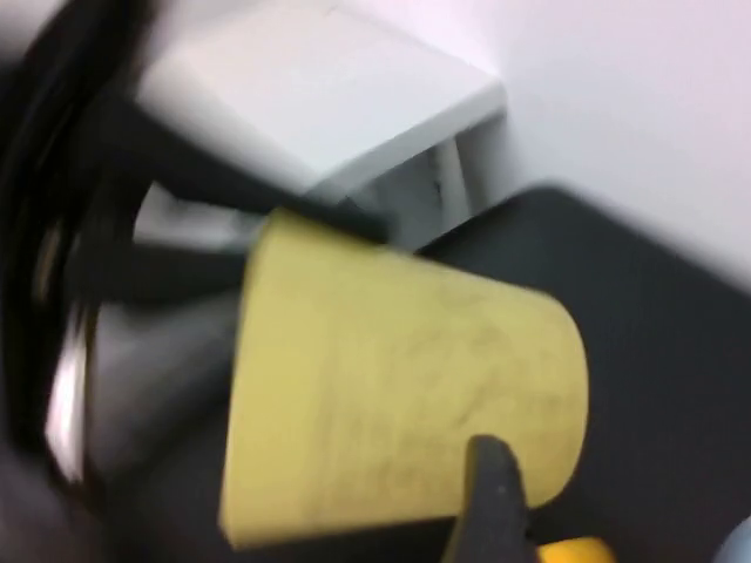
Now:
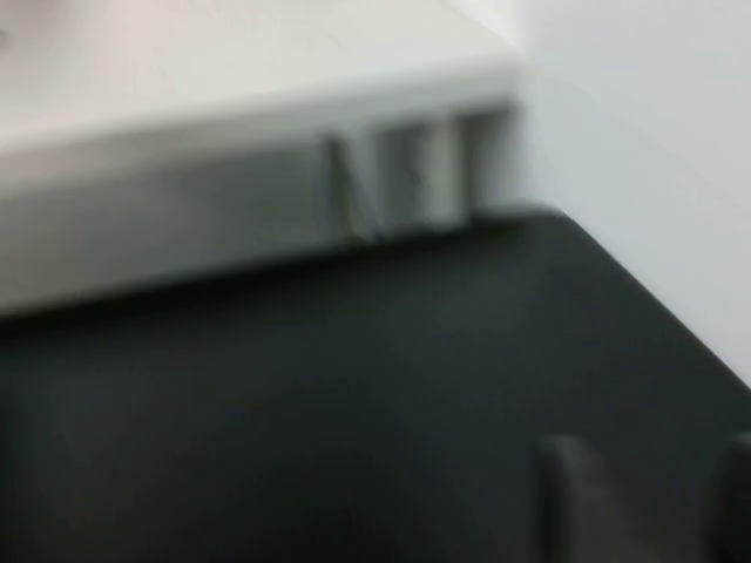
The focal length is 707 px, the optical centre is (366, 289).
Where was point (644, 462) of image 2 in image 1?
[690, 331]
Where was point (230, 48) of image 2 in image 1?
[274, 133]
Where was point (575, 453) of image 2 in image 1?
on the gripper
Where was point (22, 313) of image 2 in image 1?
[223, 378]
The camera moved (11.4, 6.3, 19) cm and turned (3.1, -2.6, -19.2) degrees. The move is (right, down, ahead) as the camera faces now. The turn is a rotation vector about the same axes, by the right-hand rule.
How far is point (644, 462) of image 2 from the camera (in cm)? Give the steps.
Same point in image 1: (690, 331)
Lens distortion: small
Without the rotation = (690, 331) rotated by (-3.1, 2.6, 19.2) degrees = (693, 483)
Parallax in x = 693 − 644 = 49 px
Pixels from centre = 693 − 366 = 327 px
Depth = (focal length × move right − pixels from centre × move ahead) / parallax = (707 × 11.4 − 327 × 19) / 49 = (8059.8 − 6213) / 49 = 1846.8 / 49 = 37.7 cm
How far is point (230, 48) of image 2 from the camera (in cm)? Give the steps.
Same point in image 1: (274, 133)
Lens distortion: small
Without the rotation = (274, 133) rotated by (-3.1, 2.6, 19.2) degrees = (356, 157)
Parallax in x = 356 − 230 = 126 px
Pixels from centre = 356 − 366 = -10 px
Depth = (focal length × move right − pixels from centre × move ahead) / parallax = (707 × 11.4 − (-10) × 19) / 126 = (8059.8 − (-190)) / 126 = 8249.8 / 126 = 65.5 cm
